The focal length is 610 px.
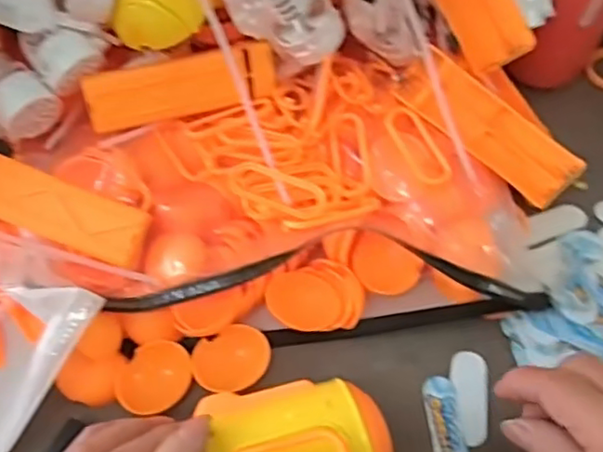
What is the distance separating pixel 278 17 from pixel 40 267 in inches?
7.49

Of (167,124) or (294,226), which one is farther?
(167,124)

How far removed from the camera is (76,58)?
0.340 meters

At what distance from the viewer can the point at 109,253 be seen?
0.317 meters

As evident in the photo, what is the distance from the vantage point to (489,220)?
365 mm

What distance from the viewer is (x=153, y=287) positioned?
1.064 ft

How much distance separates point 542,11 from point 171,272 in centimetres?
26.4

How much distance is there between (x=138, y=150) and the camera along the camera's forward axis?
35.9 centimetres

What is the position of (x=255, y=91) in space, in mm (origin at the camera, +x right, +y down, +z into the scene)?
(-28, -79, 368)

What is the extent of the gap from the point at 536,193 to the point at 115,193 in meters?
0.243

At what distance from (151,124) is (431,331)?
20.8 cm

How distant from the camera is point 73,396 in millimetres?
320

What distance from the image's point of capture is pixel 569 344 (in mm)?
351

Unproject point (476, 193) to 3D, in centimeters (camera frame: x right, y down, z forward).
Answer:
(9.9, -1.8, 36.1)

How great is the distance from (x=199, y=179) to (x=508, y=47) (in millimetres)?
189

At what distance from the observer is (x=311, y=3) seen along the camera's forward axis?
35.0 centimetres

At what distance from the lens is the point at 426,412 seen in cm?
33.7

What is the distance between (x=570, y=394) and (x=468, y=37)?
0.207 metres

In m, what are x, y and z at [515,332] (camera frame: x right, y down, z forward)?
(0.123, 0.062, 0.360)

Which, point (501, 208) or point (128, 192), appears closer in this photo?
point (128, 192)
